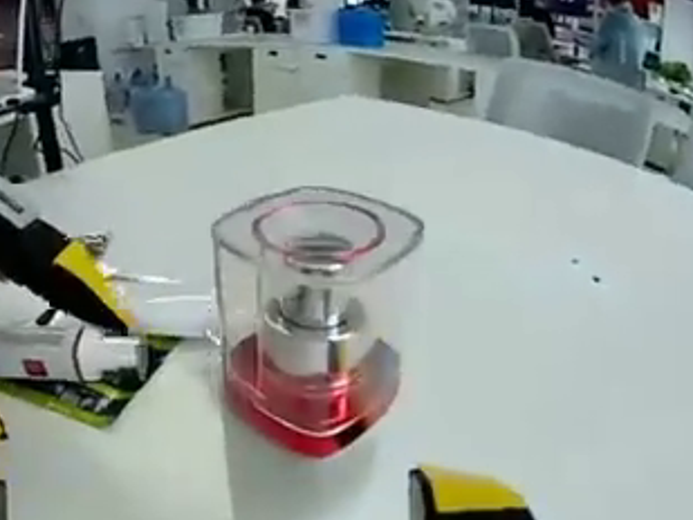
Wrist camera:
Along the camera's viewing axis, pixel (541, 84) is 106.3cm out.
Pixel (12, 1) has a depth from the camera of 50.7cm.
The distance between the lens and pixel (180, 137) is 77.9cm.
